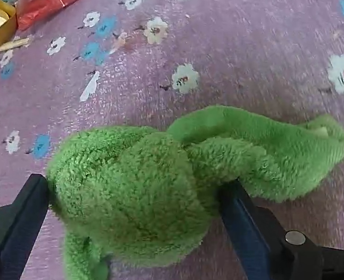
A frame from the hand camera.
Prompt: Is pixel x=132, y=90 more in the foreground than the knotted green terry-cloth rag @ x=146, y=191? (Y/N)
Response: N

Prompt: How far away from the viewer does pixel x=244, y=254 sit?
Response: About 9 centimetres

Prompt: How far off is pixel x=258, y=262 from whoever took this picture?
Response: About 8 centimetres

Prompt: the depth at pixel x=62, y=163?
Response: About 11 centimetres

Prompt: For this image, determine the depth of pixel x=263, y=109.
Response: About 15 centimetres

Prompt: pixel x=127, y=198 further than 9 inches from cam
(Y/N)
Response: N

